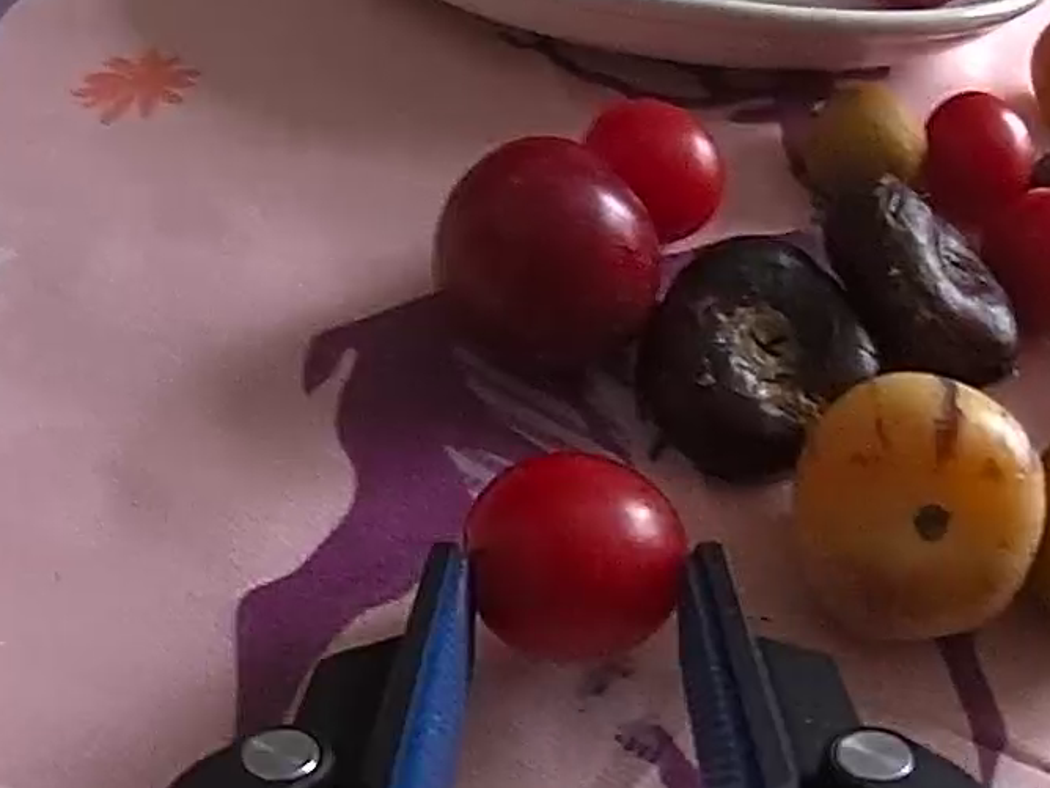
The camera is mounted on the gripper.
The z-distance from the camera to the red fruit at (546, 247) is 16 cm.
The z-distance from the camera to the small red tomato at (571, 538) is 12 cm.
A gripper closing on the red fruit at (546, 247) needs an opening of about 4 cm.
